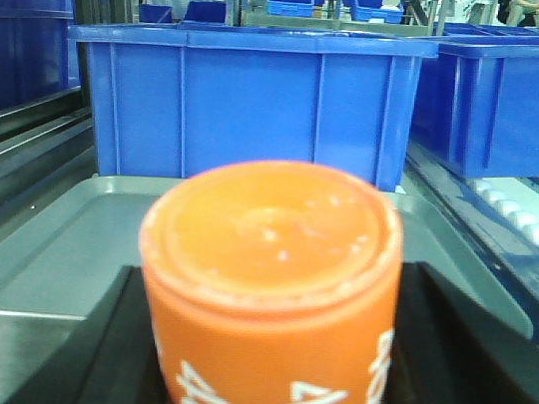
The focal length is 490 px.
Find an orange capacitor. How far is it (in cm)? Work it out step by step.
Pixel: (270, 278)
Edges: (146, 289), (398, 289)
Size in pixels = 398 - 146 = 252 px
Physical size ≈ 3.9 cm
Distance from the camera = focal length × physical size / size in pixels = 490 × 3.9 / 252 = 7.6 cm
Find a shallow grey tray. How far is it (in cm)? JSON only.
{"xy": [39, 263], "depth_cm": 37.0}
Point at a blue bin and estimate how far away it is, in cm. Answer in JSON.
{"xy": [249, 99], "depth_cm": 49.0}
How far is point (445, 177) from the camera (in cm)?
57.0
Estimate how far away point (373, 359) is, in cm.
7.4
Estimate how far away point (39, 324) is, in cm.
26.6
